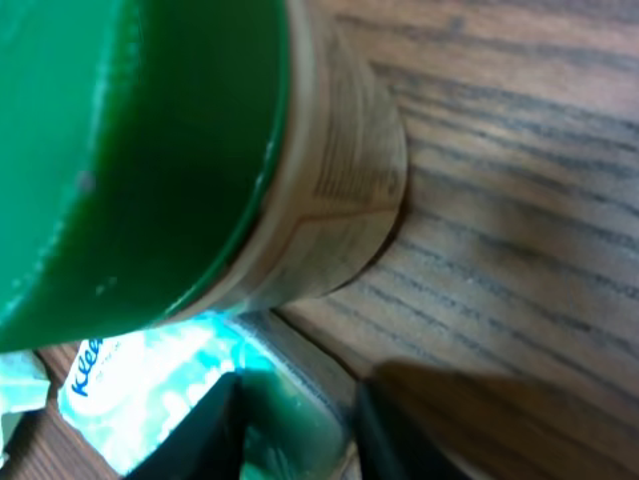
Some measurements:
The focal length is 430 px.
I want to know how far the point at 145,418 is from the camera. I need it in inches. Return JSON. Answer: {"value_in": 4.0}
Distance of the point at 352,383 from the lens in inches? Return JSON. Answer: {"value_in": 4.2}
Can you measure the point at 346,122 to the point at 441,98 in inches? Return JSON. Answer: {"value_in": 1.9}
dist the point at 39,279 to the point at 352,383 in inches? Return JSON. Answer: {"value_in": 3.3}
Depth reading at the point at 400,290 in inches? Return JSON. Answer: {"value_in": 4.2}
